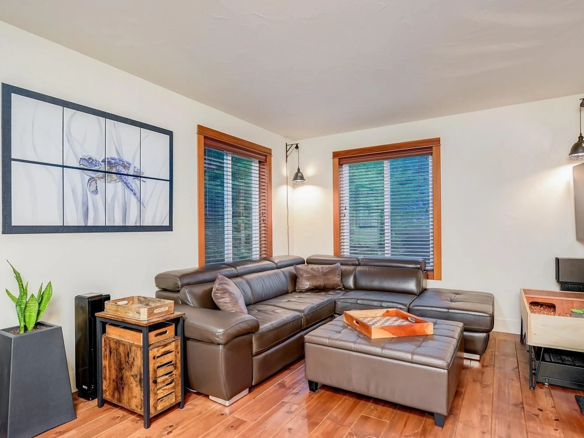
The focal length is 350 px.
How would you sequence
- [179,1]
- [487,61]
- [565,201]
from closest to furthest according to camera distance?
[179,1], [487,61], [565,201]

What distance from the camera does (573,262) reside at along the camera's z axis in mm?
3744

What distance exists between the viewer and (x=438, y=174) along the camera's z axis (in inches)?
180

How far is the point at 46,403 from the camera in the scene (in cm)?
204

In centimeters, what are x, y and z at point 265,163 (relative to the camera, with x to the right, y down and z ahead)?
(-39, -79, 506)

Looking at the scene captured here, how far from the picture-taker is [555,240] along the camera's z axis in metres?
4.01

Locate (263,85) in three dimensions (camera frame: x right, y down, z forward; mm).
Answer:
(-277, -1269, 3388)

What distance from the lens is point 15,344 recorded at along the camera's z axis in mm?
1925

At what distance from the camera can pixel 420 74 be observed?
325cm

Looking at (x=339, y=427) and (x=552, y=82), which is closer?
(x=339, y=427)

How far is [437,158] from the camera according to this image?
4.57m

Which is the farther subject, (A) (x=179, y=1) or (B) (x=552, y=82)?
(B) (x=552, y=82)

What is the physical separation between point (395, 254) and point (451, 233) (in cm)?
76

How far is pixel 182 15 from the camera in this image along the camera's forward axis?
2.23m

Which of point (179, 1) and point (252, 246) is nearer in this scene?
point (179, 1)

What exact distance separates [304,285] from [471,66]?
2793 mm

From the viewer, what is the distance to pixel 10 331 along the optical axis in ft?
6.75

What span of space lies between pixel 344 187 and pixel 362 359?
10.6 feet

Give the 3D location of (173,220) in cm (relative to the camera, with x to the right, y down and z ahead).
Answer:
(-118, 2, 343)

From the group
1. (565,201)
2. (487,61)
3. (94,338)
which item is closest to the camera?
(94,338)

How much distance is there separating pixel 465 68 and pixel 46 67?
10.9ft

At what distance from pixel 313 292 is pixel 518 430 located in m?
2.43

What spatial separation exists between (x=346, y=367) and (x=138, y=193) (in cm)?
225
